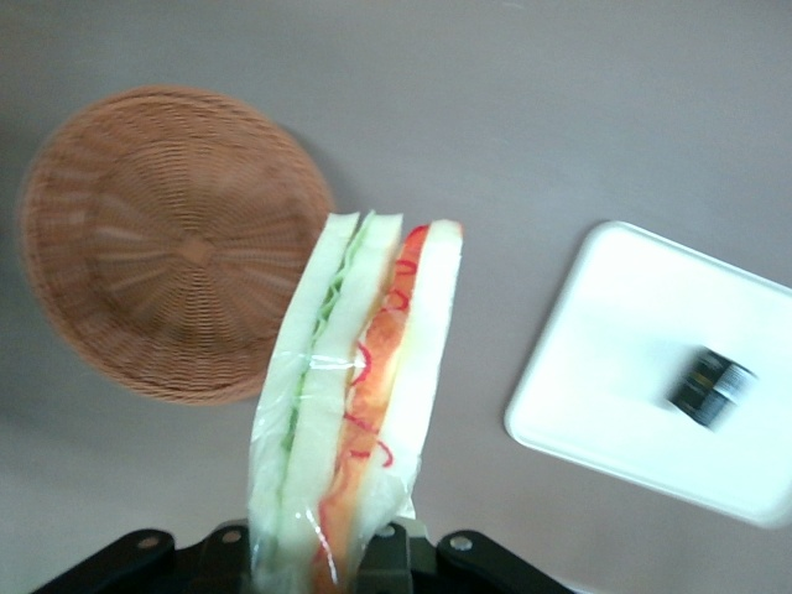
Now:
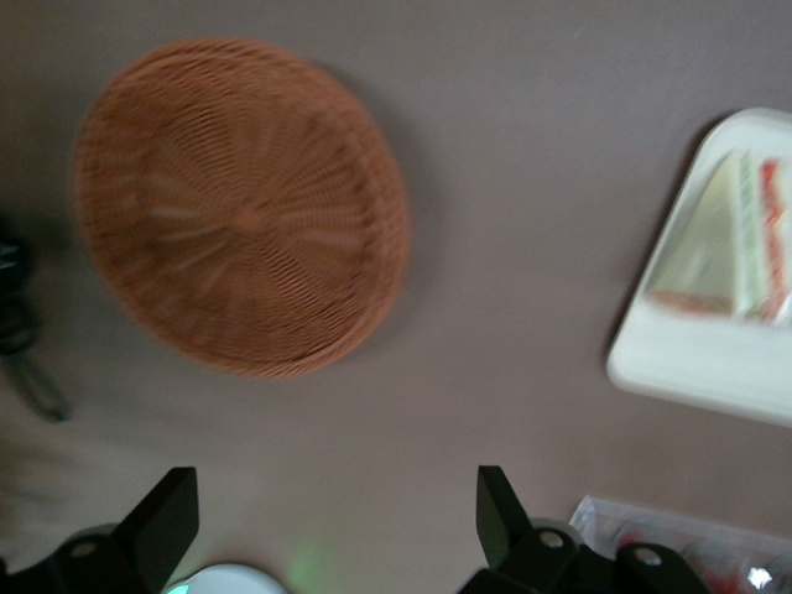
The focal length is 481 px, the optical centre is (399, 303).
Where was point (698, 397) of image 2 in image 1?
[578, 461]
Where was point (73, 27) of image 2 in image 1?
[59, 57]
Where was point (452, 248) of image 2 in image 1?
hidden
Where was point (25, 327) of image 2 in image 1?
out of view
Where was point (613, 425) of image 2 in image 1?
[505, 483]
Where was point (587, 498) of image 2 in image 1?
hidden
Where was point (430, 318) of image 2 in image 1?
hidden
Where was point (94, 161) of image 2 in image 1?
[52, 173]
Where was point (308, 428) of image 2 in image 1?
[214, 466]
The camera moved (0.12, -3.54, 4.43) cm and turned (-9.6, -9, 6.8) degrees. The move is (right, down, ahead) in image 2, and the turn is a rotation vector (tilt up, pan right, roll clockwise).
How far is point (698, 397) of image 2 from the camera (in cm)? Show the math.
In image 1: (578, 461)
Lens distortion: small
Corrected for the turn = (578, 461) rotated by (9.6, 9, -6.8) degrees = (675, 357)
Shift in y = 357 - 397 = -40 px
Pixels from centre = 357 - 303 = 54 px
Depth = (focal length * move down - pixels from centre * move ahead) / shift = (481 * (-3.54) - 54 * 4.43) / (-40) = (-1702.74 - 239.22) / (-40) = -1941.96 / (-40) = 48.5 cm
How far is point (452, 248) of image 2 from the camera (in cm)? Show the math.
In image 1: hidden, so can't triangulate
Estimated depth ~ 45.5 cm
